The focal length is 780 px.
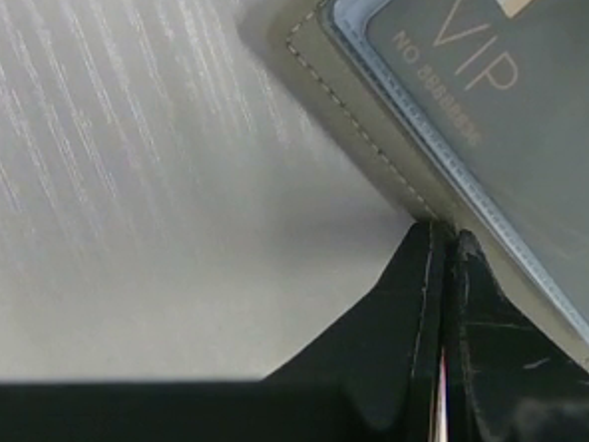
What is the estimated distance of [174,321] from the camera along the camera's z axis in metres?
0.145

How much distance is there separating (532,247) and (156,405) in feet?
0.395

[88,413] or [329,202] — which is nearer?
[88,413]

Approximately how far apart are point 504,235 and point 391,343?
60mm

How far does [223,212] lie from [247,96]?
21 mm

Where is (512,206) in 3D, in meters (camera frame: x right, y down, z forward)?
(0.041, -0.003, 0.141)

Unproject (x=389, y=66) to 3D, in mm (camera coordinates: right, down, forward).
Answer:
(16, -26, 129)

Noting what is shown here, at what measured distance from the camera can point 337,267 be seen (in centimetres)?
14.8

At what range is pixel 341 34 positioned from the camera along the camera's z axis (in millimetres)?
128

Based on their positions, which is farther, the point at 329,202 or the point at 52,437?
the point at 329,202

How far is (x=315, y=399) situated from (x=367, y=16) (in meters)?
0.100

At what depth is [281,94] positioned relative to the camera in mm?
134

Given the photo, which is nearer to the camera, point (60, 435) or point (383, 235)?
point (60, 435)

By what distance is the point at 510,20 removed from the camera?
0.423 ft

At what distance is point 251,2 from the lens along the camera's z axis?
0.418 ft

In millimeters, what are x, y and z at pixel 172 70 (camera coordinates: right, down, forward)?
(-19, -24, 129)

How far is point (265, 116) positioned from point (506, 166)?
0.145 ft

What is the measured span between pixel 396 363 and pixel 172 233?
0.064 m

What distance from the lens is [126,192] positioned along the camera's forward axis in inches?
5.32

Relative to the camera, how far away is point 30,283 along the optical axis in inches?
5.43

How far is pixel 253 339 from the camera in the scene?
0.490 ft
